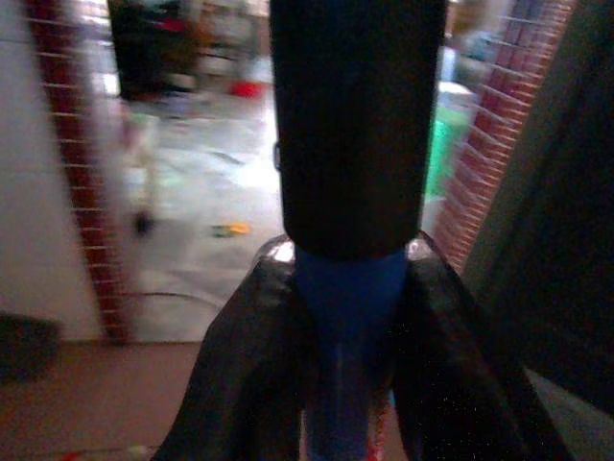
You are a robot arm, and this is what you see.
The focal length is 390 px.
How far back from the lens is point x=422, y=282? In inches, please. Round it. 3 inches
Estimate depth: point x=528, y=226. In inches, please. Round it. 36 inches
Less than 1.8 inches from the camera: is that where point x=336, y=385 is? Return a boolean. False
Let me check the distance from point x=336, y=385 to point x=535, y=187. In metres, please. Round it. 0.97 metres
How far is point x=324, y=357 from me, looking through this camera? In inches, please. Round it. 3 inches
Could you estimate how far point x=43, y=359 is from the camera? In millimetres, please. 890 millimetres
